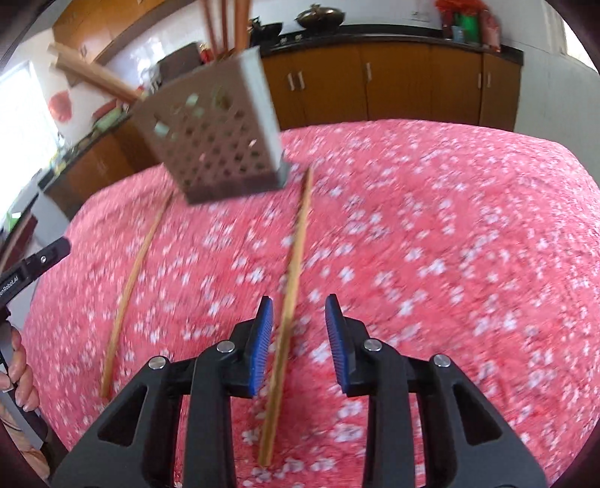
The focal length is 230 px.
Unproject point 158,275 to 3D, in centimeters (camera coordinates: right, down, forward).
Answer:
(-13.7, 3.1, 19.3)

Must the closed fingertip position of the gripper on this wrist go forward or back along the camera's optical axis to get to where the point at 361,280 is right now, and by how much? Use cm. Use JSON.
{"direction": "forward", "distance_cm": 2.2}

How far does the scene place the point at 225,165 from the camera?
0.713 feet

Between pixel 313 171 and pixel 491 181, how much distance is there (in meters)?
0.207

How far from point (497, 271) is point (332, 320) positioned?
0.133 m

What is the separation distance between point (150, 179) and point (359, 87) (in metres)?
1.218

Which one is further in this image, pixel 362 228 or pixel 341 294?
pixel 362 228

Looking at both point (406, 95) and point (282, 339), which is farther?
point (406, 95)

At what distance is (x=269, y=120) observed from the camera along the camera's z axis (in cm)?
19.7

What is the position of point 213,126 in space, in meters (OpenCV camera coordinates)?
(-0.078, -0.106, 0.181)

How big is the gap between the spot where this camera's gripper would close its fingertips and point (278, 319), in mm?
25

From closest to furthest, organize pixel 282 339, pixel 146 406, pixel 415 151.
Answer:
pixel 146 406 < pixel 282 339 < pixel 415 151

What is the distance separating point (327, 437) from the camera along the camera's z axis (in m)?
0.092

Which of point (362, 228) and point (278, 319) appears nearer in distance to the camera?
point (278, 319)

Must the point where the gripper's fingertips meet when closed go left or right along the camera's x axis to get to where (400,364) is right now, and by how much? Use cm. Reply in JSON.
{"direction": "right", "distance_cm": 3.4}

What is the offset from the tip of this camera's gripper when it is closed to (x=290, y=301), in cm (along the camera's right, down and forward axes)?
(-0.7, 0.2, 2.2)

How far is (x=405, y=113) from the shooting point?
3.778 feet

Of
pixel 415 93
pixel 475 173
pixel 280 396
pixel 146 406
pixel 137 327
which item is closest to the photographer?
pixel 146 406

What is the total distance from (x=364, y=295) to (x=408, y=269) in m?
0.037

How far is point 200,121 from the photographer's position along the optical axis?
6.92 inches

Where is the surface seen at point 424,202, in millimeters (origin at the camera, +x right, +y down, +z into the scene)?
(112, -37, 184)

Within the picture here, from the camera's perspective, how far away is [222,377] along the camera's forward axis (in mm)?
64

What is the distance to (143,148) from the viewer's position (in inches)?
56.44

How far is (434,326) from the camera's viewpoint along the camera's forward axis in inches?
4.64

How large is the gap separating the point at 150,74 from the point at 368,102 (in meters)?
1.841

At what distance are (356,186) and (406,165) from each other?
6.8 centimetres

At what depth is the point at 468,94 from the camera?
918 millimetres
